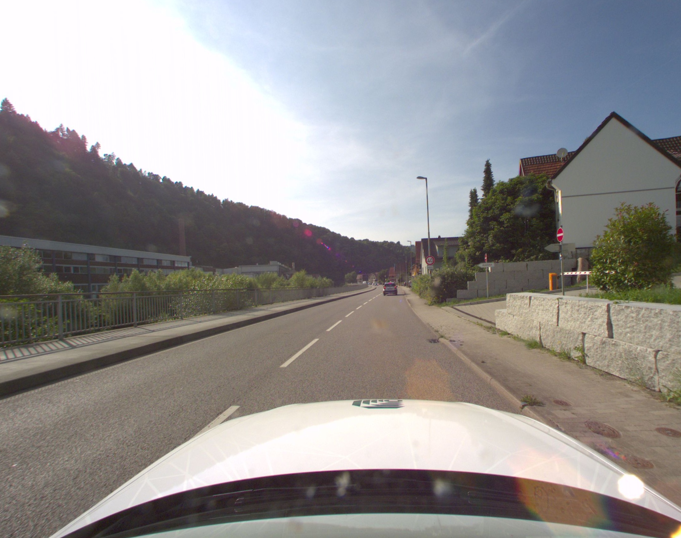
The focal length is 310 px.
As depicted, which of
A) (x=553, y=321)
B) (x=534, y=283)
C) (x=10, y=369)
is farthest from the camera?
(x=534, y=283)

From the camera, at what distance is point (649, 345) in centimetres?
340

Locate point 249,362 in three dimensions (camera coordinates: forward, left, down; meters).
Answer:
(6.38, 1.78, 1.88)

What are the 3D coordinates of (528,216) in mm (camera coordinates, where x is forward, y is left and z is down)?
(18481, -12006, -3277)

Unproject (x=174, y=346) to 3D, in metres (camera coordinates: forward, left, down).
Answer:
(8.46, 4.25, 2.01)

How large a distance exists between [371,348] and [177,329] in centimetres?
660

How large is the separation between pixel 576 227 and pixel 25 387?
22248 millimetres

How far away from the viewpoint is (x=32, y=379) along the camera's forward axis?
5.39 metres

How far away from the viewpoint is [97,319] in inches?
396

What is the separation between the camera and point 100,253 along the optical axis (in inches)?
2653

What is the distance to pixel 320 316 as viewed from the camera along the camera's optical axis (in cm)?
1497

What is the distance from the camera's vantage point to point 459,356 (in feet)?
19.4

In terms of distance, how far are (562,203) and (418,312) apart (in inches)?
433

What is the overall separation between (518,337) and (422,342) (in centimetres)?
227

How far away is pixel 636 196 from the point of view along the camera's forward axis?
1574 cm

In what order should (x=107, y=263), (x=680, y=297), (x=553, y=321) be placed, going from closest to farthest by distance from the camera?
(x=680, y=297)
(x=553, y=321)
(x=107, y=263)

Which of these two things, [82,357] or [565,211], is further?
[565,211]

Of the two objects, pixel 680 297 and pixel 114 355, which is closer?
pixel 680 297

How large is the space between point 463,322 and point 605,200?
13.6m

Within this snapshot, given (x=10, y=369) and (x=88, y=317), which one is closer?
(x=10, y=369)

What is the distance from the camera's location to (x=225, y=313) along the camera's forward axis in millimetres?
16163

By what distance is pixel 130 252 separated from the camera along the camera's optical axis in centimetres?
7472

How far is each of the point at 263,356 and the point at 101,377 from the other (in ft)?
8.86
